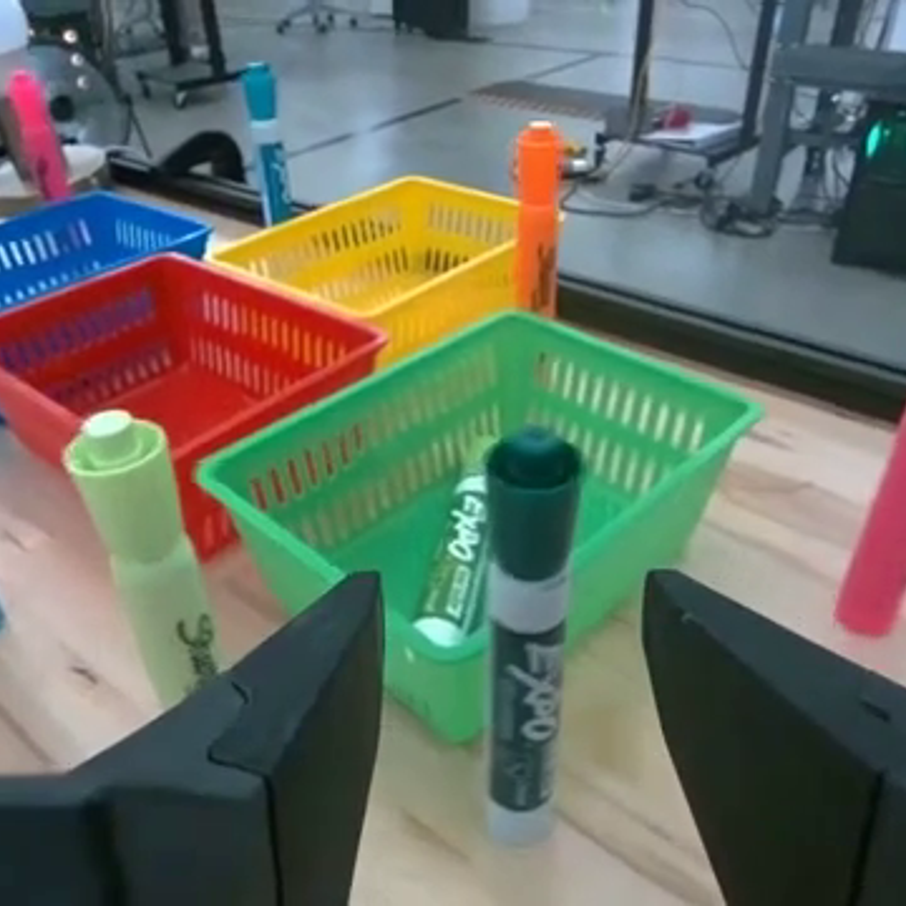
Shove the upright dark green marker @ (524,627) away from the light green highlighter @ (147,559): does it go right or left in this picture?
1. left 2. right
2.
Suppose a sheet of paper hides the photo's left half. Would most of the blue bin @ (6,252) be hidden?
1. yes 2. no
1.
If you tore the picture into two strips with a vertical tear separating the upright dark green marker @ (524,627) from the light green highlighter @ (147,559), which strip would the upright dark green marker @ (524,627) be on, the right or left strip?
1. right 2. left
1.
